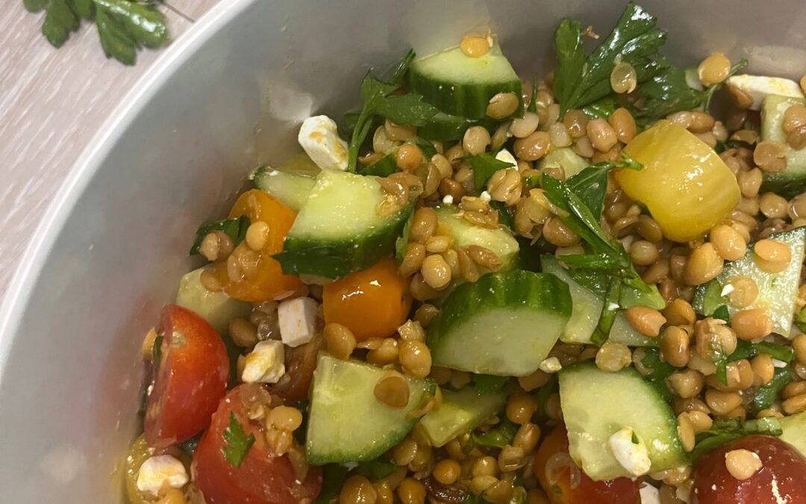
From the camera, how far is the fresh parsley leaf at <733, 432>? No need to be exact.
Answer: 0.21 m.
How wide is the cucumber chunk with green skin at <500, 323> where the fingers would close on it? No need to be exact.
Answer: 0.02 m.
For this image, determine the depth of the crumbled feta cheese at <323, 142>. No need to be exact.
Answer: 0.21 m.
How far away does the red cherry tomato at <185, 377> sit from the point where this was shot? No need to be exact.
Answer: 0.20 m.
